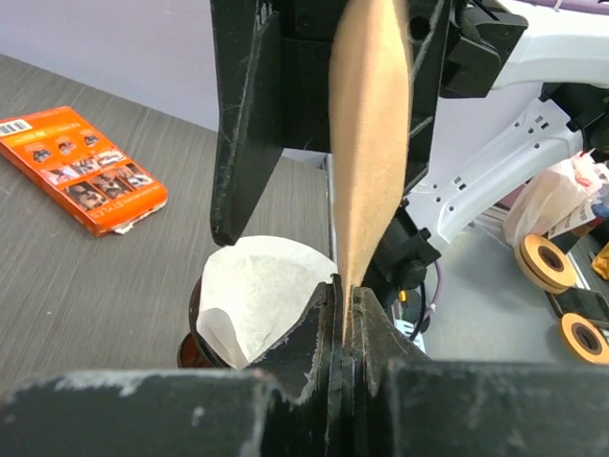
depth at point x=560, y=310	74.8 cm
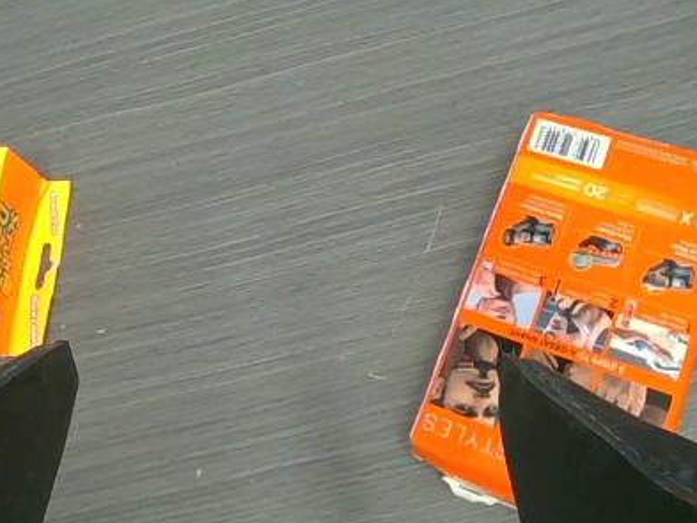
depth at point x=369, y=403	36.3 cm
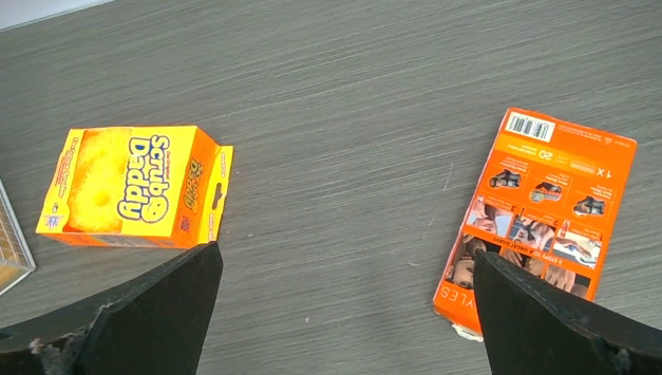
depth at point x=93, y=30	55.3 cm
